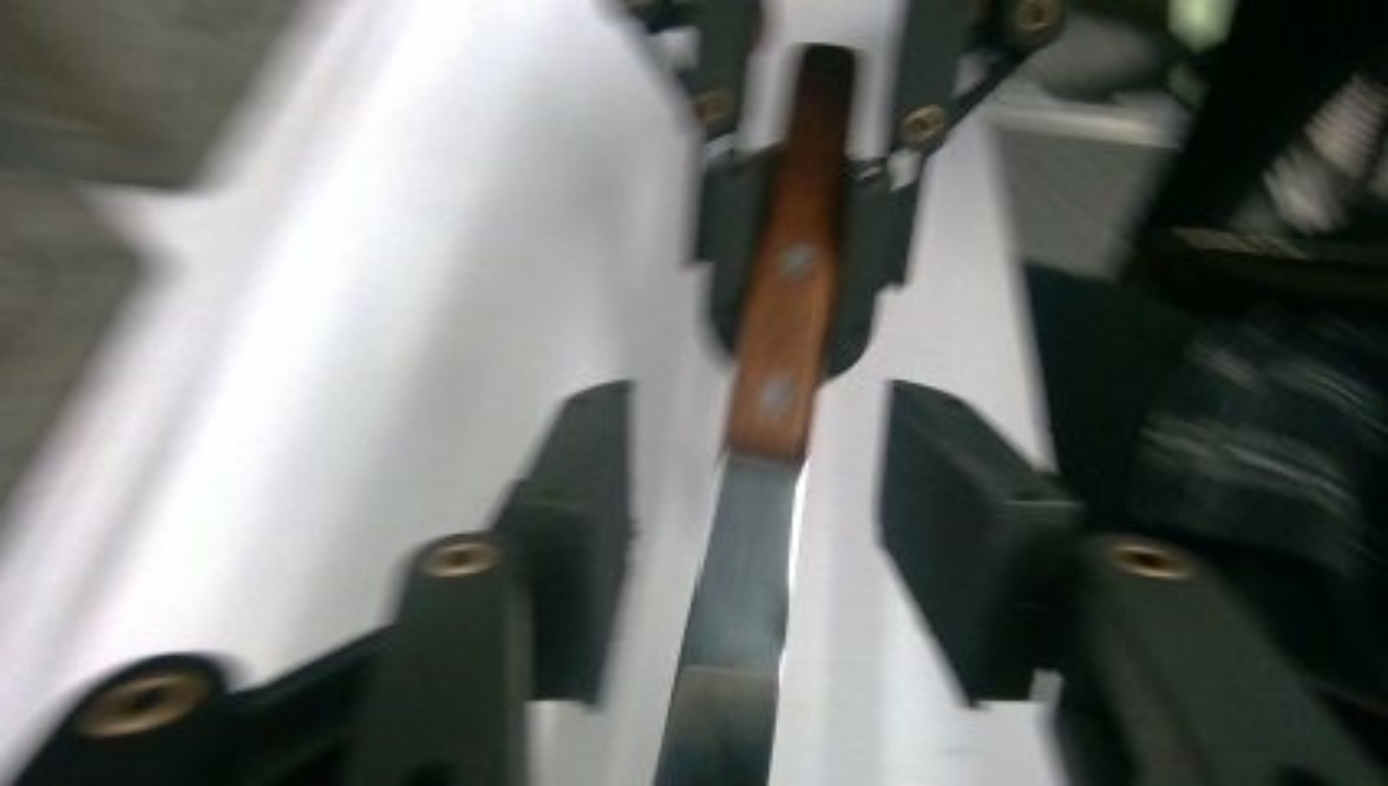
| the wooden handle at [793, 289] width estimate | 1.4cm |
